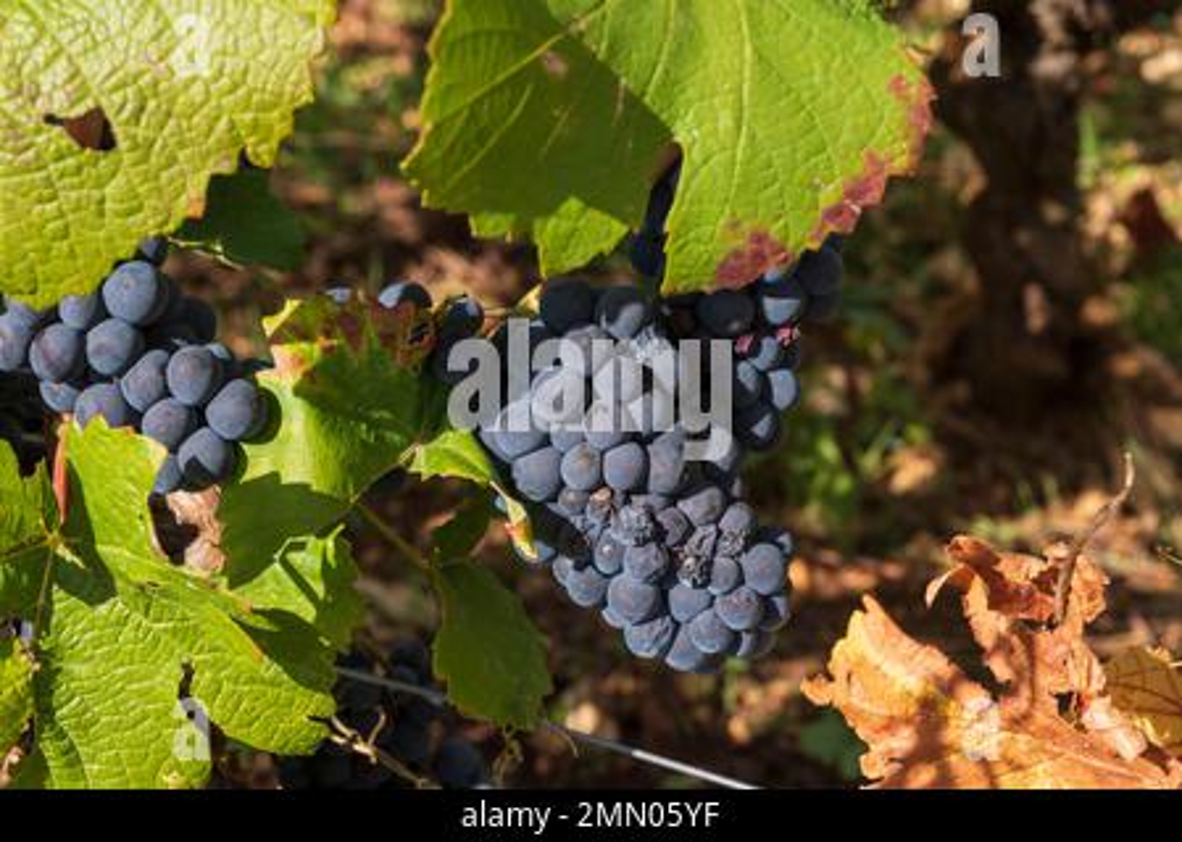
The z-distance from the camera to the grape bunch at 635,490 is 63.3 centimeters.
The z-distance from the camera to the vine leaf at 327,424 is 63.4 centimeters.
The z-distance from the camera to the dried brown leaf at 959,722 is 65.7 centimeters.
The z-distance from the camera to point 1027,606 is 67.0 centimeters.
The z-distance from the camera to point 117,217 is 59.1 centimeters.
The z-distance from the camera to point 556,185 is 59.4 centimeters.
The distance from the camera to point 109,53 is 58.0 centimeters.
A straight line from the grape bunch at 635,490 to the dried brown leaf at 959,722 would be 11.6 centimeters long.
